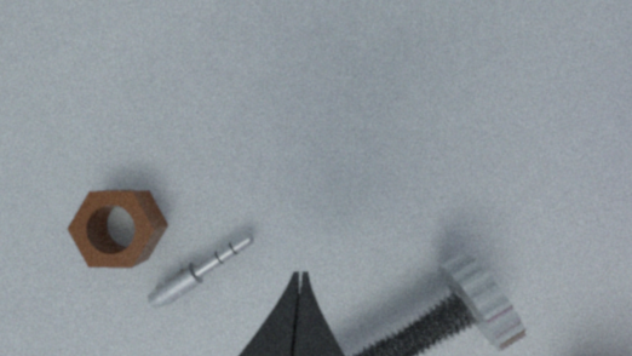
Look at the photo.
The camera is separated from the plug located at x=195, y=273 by seventeen centimetres.
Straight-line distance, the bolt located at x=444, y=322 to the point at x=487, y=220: five centimetres.
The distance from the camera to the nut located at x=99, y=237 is seventeen centimetres.
